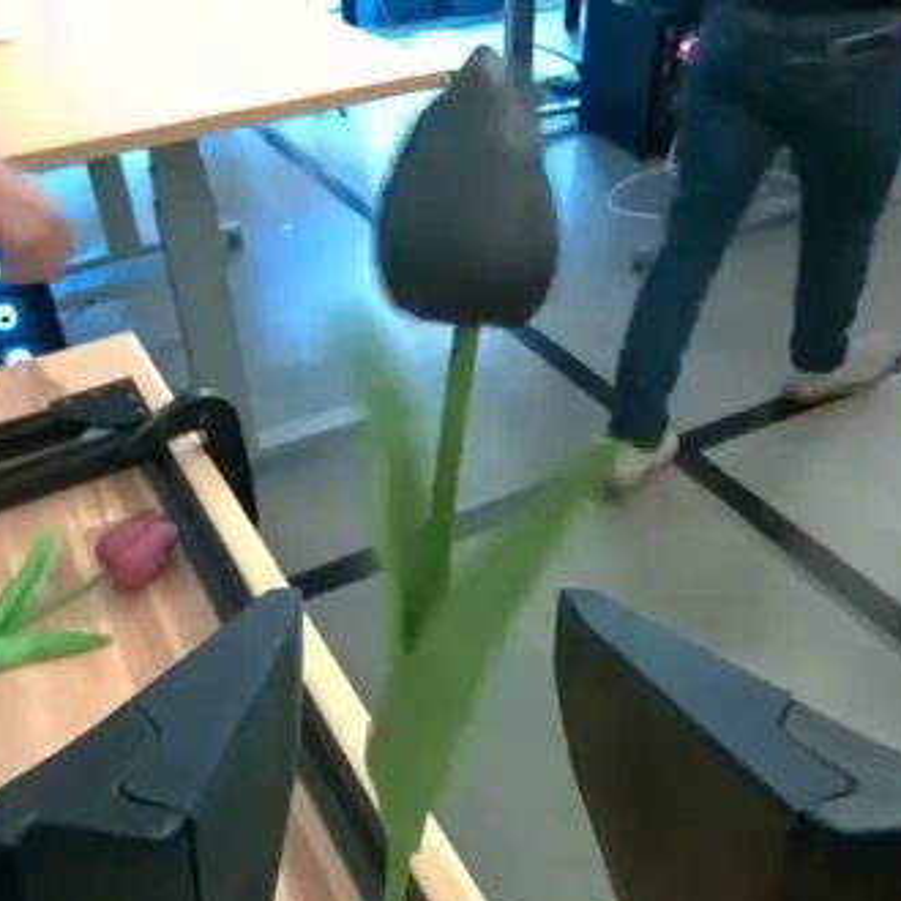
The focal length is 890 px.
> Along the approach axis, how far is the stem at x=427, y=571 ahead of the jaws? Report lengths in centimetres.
approximately 6.4 centimetres
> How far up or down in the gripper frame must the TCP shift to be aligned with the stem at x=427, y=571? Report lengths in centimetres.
down: 2.3 centimetres
